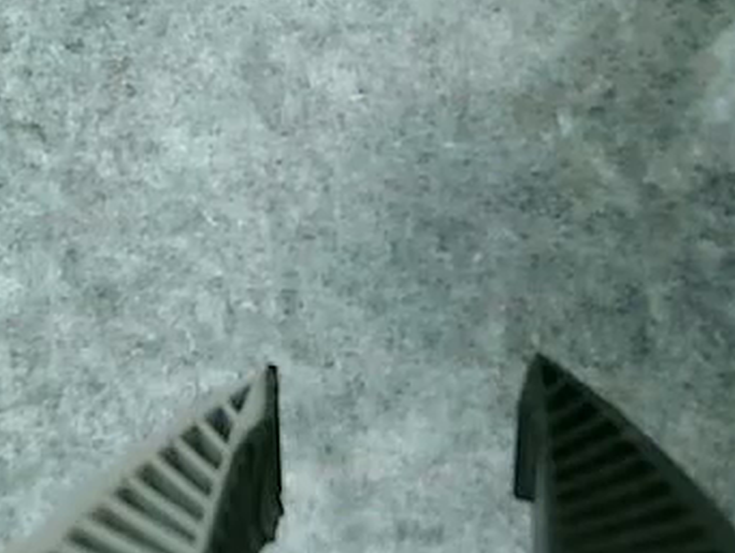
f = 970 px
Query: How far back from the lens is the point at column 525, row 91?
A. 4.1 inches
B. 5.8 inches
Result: B
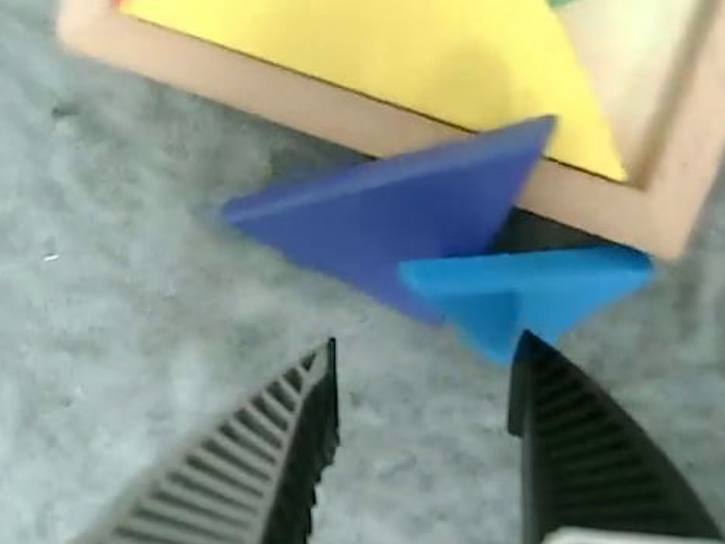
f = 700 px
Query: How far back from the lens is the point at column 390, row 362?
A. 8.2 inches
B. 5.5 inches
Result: B
